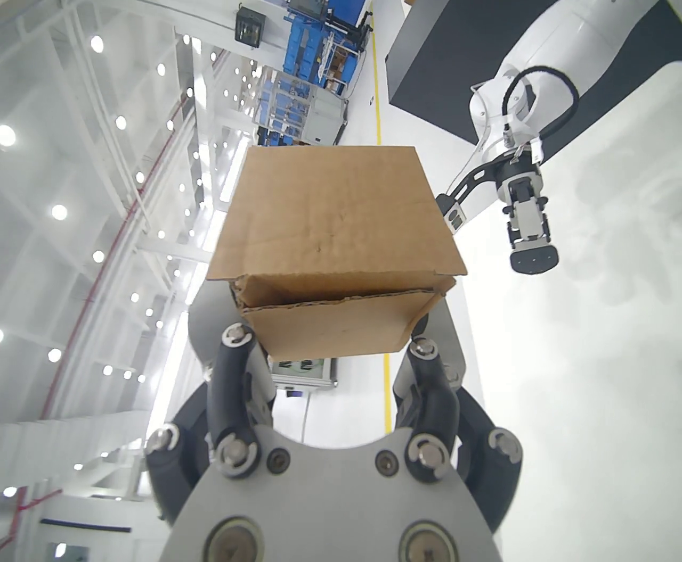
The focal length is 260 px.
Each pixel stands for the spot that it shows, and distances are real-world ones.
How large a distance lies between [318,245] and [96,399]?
32.345ft

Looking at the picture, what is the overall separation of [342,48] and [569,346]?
7224 mm

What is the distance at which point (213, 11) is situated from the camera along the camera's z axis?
5109 millimetres

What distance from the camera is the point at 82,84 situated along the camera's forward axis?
15.012 ft

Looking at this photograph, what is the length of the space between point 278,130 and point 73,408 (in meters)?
8.626

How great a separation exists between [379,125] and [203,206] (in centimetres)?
697.4

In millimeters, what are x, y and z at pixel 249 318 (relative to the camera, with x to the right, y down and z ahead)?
(-31, 13, 96)

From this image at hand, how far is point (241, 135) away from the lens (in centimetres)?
827.0

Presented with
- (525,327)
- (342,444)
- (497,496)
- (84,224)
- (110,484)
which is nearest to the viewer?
(497,496)

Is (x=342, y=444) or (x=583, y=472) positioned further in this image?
(x=342, y=444)

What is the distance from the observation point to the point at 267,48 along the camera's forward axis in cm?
566.2

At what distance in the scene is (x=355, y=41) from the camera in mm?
5267

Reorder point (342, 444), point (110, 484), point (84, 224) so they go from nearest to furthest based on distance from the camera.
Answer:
point (342, 444) → point (84, 224) → point (110, 484)

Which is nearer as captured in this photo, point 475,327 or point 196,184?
point 475,327

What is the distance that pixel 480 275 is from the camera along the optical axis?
71.2 cm

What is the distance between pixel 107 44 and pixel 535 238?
842.7 cm

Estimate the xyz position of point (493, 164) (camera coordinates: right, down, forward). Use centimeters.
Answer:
(22.7, -16.9, 34.8)

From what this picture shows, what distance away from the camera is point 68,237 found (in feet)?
17.092

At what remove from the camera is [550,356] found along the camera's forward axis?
1.651ft

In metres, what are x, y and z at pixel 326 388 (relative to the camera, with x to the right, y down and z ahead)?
(-0.077, 1.409, 3.425)

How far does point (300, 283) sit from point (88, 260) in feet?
26.491

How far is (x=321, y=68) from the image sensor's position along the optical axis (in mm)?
5567

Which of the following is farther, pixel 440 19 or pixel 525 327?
pixel 440 19
